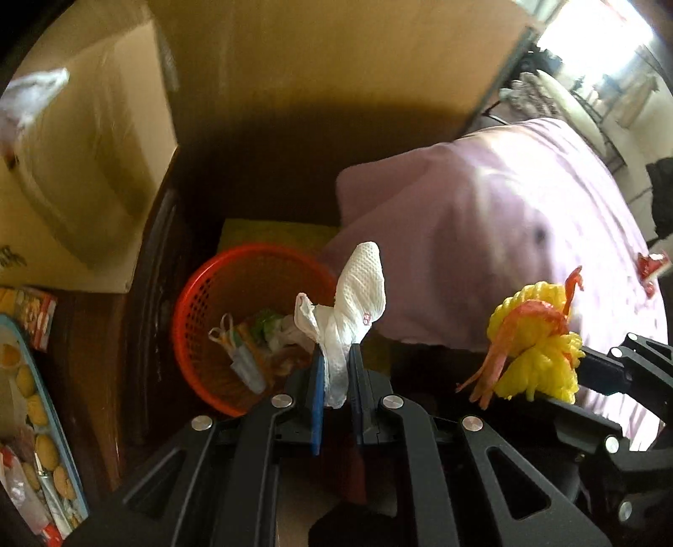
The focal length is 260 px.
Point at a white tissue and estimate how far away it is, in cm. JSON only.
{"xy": [337, 327], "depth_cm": 11.9}
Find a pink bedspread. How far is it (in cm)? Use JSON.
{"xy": [489, 213], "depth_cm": 17.7}
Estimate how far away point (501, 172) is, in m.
0.191
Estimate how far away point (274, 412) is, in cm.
7.2
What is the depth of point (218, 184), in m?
0.413
